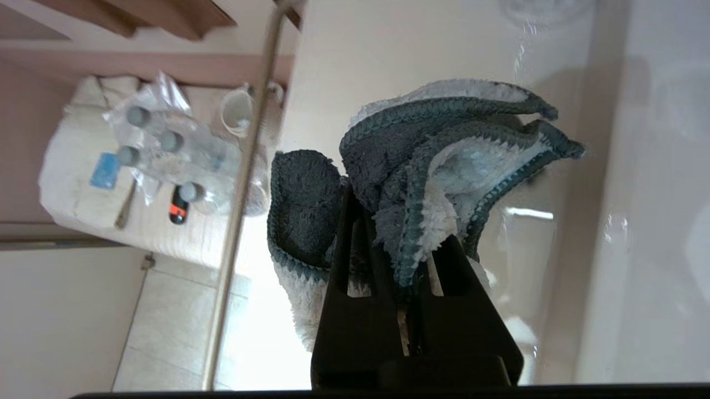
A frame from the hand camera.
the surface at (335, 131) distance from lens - 344 mm.
